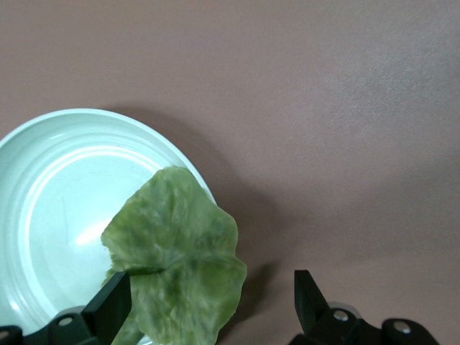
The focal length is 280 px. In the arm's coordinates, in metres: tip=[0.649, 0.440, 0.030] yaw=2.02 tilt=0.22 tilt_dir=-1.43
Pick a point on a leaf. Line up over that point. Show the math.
Leaf: pixel (176, 272)
Going straight down, the gripper lands at: (213, 274)
Offset right in the picture ≈ -0.019 m
Offset up in the picture ≈ 0.004 m
Picture right, in the arm's axes = (cos(yaw), sin(yaw)) = (cos(2.02), sin(2.02)) = (-0.434, 0.901)
Picture up, in the arm's axes = (-sin(yaw), cos(yaw)) = (-0.901, -0.434)
Move = offset right × picture right + offset up × picture up = -0.019 × (-0.434, 0.901) + 0.004 × (-0.901, -0.434) = (0.005, -0.019) m
New position = tip + move = (0.649, 0.440) + (0.005, -0.019) = (0.654, 0.421) m
Length of the move = √(0.005² + (-0.019)²) = 0.01965 m
Lined up to begin with (within 0.02 m)? 0.01965 < 0.02, so yes
